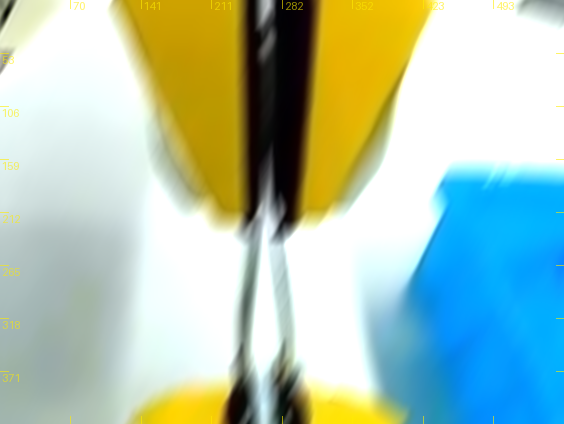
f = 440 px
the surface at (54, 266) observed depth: 16.1 cm.
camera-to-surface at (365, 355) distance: 15.5 cm.
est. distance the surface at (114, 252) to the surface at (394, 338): 11.9 cm.
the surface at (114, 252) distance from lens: 17.2 cm.
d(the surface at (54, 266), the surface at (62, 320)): 2.7 cm.
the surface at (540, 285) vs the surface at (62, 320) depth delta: 4.0 cm.
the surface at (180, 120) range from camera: 5.0 cm.
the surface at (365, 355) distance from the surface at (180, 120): 13.1 cm.
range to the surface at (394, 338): 16.1 cm.
